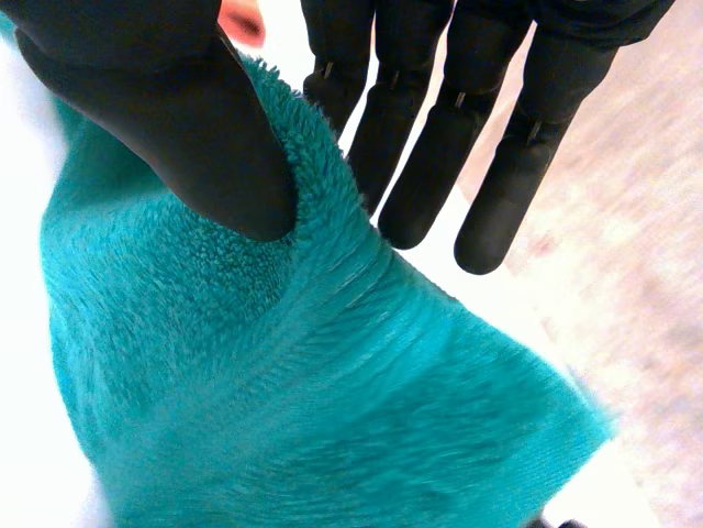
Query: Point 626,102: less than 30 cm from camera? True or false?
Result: False.
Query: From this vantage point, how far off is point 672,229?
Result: 52.4 cm.
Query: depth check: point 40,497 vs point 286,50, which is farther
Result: Point 286,50.
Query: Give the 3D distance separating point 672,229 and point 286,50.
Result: 54.5 cm.
